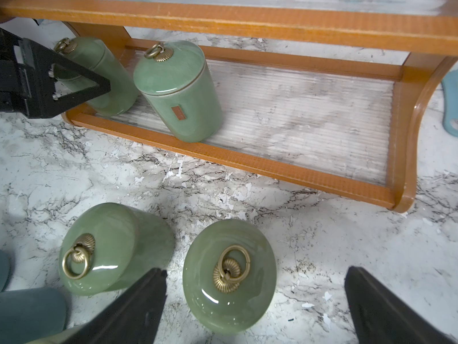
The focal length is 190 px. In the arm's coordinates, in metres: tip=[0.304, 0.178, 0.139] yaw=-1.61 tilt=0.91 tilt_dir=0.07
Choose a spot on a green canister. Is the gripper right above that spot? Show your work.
Green canister: pixel (230, 277)
Going straight down, the gripper lands at: (260, 276)
Gap right in the picture ≈ -0.020 m
Gap up in the picture ≈ -0.001 m
Picture right, in the arm's axes = (cos(yaw), sin(yaw)) = (cos(-1.61), sin(-1.61)) = (-0.039, -0.999)
Picture up, in the arm's axes = (-sin(yaw), cos(yaw)) = (0.999, -0.039)
Move = gap right × picture right + gap up × picture up = -0.020 × (-0.039, -0.999) + (-0.001) × (0.999, -0.039) = (0.000, 0.020) m
Goal = tip + move = (0.304, 0.178) + (0.000, 0.020) = (0.304, 0.198) m
Length of the move = √(0.000² + 0.020²) = 0.02000 m
Lined up (within 0.02 m)? 0.02000 ≥ 0.02, so no
